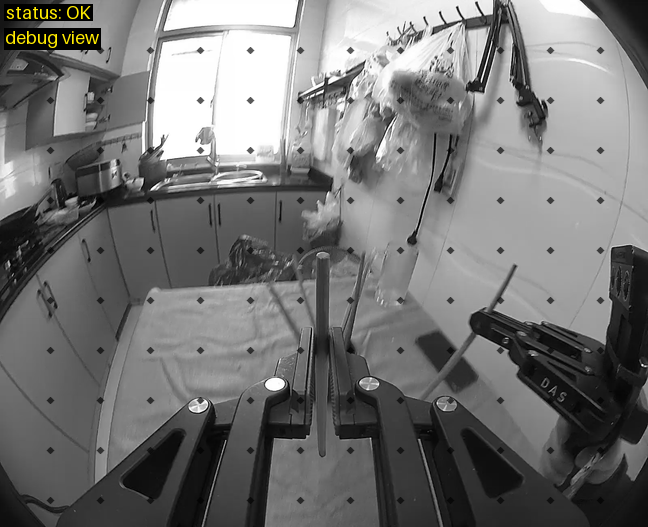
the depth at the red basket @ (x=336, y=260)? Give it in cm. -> 109.5 cm
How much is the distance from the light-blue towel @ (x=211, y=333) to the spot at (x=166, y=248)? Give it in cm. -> 114.3 cm
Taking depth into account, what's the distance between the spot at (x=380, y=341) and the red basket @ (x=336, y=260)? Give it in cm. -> 62.2 cm
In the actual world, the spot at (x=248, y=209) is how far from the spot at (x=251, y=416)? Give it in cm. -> 143.8 cm
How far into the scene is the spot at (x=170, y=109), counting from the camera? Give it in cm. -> 134.7 cm
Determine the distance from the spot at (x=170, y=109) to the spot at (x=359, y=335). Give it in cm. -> 202.7 cm
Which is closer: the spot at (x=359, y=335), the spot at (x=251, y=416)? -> The spot at (x=251, y=416)
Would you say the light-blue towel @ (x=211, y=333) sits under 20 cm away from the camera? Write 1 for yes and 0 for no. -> 0
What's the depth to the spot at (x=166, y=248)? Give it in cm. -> 131.0 cm
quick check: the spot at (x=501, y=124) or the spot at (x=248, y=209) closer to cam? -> The spot at (x=501, y=124)
